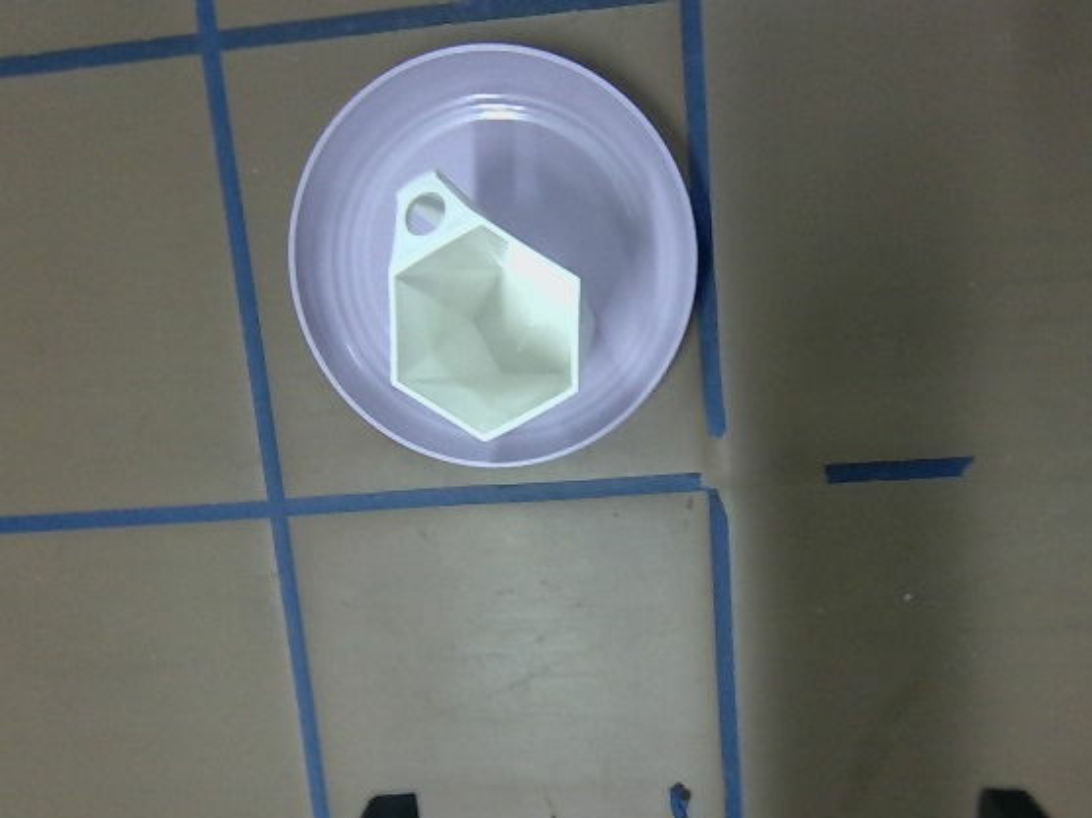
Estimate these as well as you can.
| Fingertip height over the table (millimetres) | 318 |
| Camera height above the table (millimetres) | 464 |
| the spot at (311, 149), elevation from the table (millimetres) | 0 |
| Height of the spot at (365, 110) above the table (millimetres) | 17 |
